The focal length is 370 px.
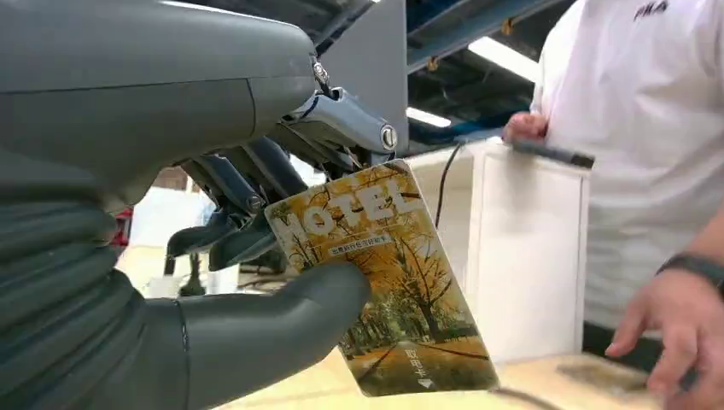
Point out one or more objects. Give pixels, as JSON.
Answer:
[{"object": "card", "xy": [384, 277]}]

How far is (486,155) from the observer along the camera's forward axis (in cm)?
40.2
